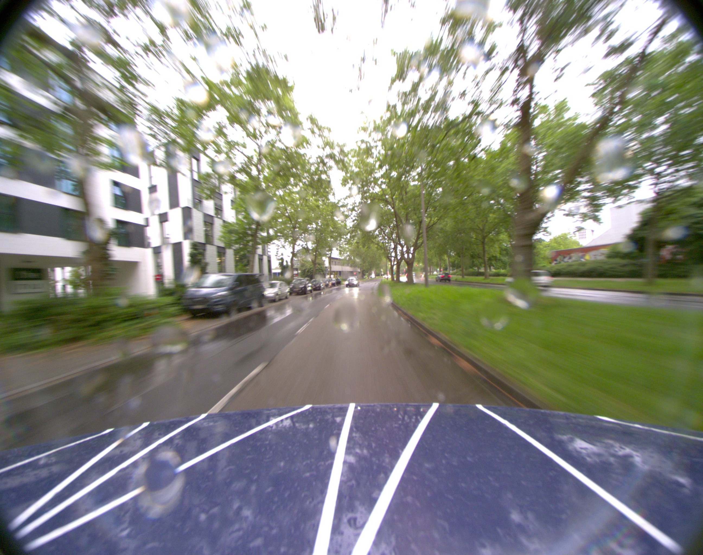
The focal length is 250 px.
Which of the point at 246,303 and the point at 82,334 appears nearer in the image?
the point at 82,334

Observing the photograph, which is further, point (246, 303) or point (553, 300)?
point (246, 303)

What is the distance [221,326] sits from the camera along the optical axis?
9369 mm

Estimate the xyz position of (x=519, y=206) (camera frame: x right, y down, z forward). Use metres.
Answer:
(4.87, -2.16, 7.23)

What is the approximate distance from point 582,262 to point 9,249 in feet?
158

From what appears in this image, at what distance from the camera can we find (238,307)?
11.6 metres

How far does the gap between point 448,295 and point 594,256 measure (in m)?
29.4

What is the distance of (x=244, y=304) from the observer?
1210 centimetres

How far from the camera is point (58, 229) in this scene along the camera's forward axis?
616 inches

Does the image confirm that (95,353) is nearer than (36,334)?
Yes

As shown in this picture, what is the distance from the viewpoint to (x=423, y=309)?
8.23m

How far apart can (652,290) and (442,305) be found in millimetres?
14264

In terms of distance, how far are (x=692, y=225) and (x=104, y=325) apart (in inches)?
1371

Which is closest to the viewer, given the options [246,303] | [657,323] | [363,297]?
[657,323]

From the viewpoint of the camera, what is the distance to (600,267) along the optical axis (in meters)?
25.2

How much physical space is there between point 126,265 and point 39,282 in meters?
5.00

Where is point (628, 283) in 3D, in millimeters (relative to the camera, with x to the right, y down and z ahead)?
(17191, 181, 15413)

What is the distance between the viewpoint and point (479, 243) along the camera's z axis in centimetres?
4498

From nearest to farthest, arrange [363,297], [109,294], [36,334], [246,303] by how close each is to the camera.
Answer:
[36,334]
[109,294]
[246,303]
[363,297]

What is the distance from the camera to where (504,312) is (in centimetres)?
650

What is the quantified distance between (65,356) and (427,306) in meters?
9.87

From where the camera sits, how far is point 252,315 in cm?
1215

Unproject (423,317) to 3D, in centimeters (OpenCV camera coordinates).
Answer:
(211, 112, 736)
